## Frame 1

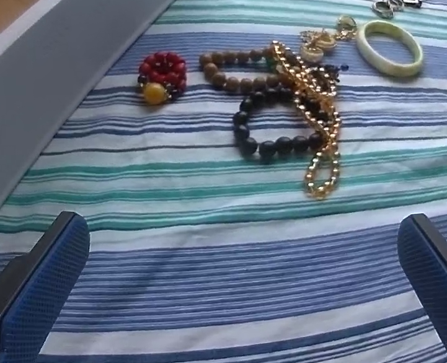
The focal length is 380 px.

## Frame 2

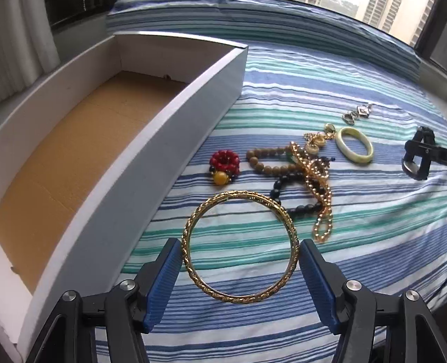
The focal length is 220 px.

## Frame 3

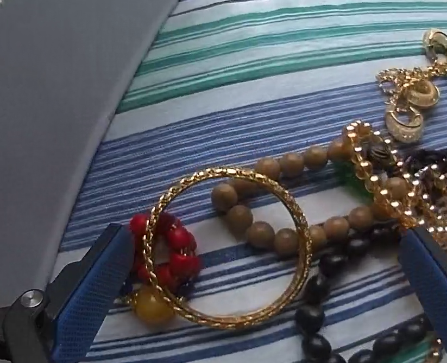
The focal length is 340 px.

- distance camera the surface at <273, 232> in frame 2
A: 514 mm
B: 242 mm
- B: 242 mm
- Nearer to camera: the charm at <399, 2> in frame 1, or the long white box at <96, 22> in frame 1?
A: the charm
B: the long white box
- B: the long white box
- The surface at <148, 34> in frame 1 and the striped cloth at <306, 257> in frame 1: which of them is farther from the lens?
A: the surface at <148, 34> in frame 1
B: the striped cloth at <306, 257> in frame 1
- A: the surface at <148, 34> in frame 1
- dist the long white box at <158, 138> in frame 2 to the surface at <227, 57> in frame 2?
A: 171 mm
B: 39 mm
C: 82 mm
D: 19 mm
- A: 171 mm
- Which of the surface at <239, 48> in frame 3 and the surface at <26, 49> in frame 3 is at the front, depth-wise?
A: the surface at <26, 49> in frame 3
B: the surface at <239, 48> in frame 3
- A: the surface at <26, 49> in frame 3
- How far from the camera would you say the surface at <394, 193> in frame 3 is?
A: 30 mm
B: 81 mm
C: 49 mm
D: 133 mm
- D: 133 mm
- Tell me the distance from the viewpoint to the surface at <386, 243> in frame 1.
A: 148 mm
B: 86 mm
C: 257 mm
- C: 257 mm
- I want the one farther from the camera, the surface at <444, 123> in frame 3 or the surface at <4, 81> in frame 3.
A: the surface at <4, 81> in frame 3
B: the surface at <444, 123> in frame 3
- B: the surface at <444, 123> in frame 3
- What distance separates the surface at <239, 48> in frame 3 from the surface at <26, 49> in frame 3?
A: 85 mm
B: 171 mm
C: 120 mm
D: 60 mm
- C: 120 mm
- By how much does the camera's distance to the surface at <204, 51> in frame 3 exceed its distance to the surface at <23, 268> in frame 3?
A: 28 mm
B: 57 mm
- B: 57 mm
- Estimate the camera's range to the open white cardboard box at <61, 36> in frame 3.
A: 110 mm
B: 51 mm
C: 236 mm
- A: 110 mm
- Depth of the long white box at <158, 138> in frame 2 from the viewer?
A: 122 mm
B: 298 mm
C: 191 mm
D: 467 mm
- C: 191 mm
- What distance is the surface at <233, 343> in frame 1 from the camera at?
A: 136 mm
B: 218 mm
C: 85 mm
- B: 218 mm
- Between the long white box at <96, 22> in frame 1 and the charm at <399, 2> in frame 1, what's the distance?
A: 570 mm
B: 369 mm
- B: 369 mm
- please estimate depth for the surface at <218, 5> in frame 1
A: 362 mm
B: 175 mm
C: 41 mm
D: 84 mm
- A: 362 mm
